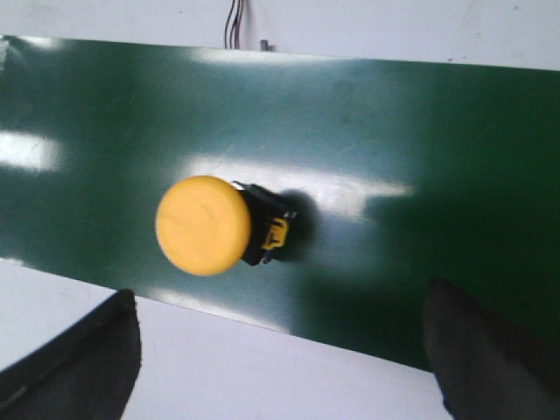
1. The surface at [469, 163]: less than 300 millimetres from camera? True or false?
True
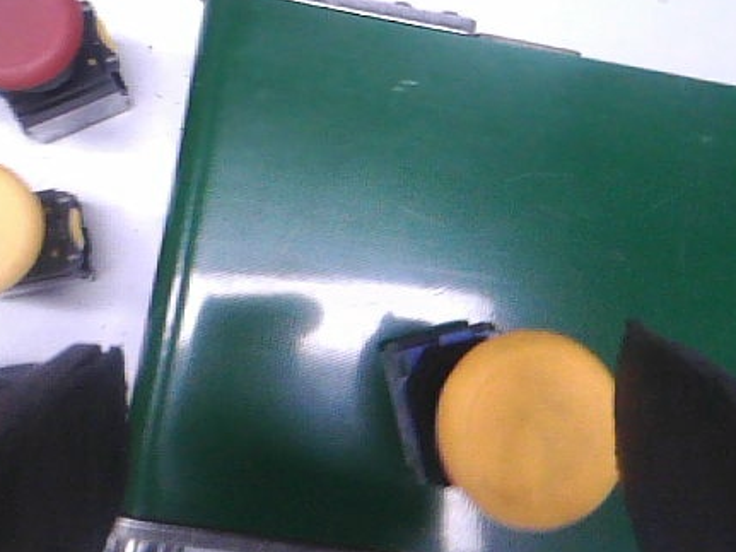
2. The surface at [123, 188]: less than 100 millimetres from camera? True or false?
False
